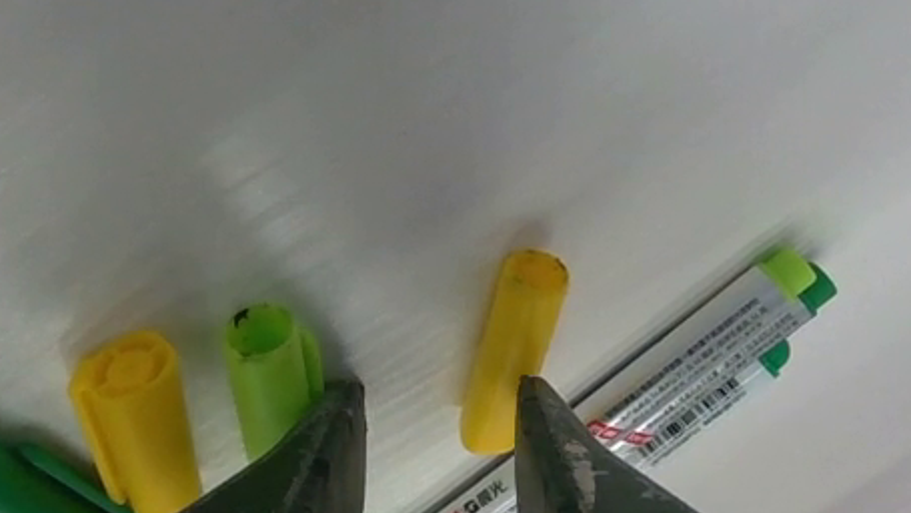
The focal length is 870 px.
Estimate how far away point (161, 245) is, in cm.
11.0
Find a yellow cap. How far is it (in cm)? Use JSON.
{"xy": [125, 387], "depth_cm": 11.4}
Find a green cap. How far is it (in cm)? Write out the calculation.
Location: (273, 347)
Edges: (231, 386), (321, 368)
Span in the image = √((321 - 231)² + (386 - 368)²) = 92 px
Real span ≈ 1.4 cm
Depth = focal length × real span / span in the image = 870 × 1.4 / 92 = 13.2 cm
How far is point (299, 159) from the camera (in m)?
0.109
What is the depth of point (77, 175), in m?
0.098
